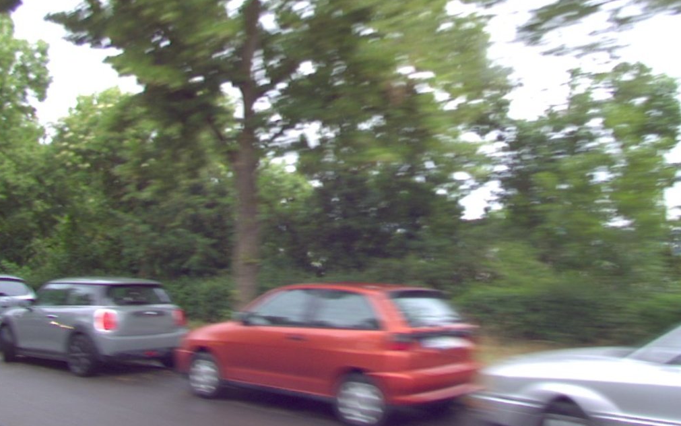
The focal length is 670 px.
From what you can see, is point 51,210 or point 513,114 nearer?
point 513,114

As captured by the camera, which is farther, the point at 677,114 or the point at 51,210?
the point at 51,210

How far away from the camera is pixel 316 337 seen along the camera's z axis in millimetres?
6752

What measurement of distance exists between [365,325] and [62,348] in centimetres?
564

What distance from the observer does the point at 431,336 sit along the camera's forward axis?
644cm

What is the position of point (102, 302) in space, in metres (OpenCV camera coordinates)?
(-3.47, 1.28, 9.79)

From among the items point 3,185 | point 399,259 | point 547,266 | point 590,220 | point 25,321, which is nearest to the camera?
point 25,321

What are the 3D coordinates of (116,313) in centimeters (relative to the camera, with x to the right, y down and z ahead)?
(-321, 141, 962)

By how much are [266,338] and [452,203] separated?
35.4ft

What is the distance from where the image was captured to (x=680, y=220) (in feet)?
40.1

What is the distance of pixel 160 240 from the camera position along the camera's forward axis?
19.0 meters

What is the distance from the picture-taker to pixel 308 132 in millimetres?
10580

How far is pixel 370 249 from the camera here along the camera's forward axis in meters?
17.8

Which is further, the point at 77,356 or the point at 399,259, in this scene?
the point at 399,259

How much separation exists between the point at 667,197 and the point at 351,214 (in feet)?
22.8

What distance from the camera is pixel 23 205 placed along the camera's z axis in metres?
20.7

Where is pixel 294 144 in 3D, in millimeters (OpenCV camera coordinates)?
(-732, -1052, 10847)

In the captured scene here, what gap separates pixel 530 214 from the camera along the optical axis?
55.8 ft

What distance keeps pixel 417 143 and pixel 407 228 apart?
5404 mm

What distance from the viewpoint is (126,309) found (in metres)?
9.76

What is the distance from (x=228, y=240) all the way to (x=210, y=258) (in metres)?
1.02

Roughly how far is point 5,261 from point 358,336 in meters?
27.4

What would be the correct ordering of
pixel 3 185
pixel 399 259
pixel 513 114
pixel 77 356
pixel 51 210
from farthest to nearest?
pixel 51 210
pixel 3 185
pixel 399 259
pixel 513 114
pixel 77 356
